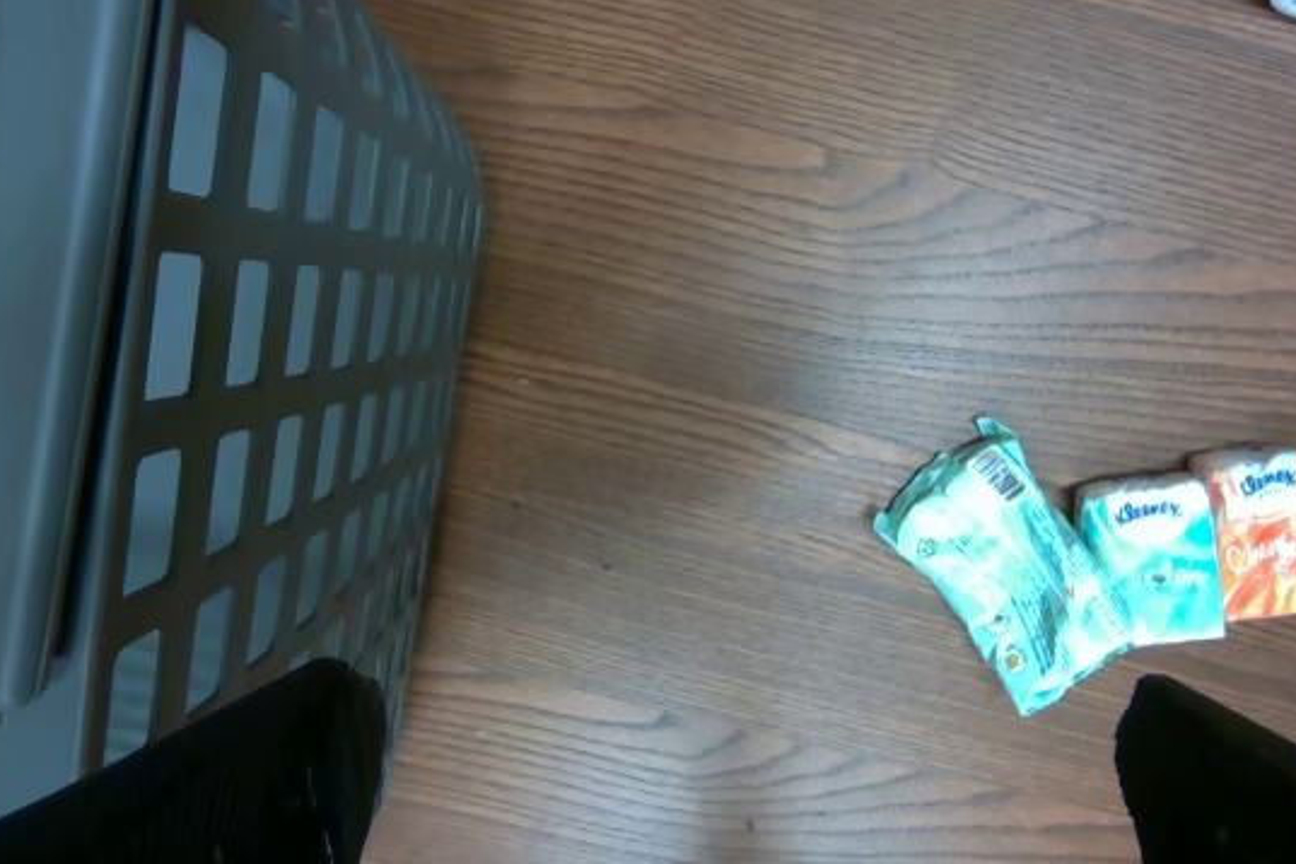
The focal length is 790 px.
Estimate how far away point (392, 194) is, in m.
0.230
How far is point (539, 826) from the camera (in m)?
0.407
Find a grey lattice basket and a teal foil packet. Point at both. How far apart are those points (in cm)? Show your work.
Grey lattice basket: pixel (298, 232), depth ~ 17.1 cm
Teal foil packet: pixel (973, 524), depth ~ 35.7 cm
Gap in the image plane ~ 22.0 cm
Depth gap = 35.7 - 17.1 = 18.6 cm
Straight-line distance = sqrt(gap in the image plane**2 + depth gap**2) = sqrt(22.0**2 + 18.6**2) = 28.8 cm
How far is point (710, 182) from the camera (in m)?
0.360
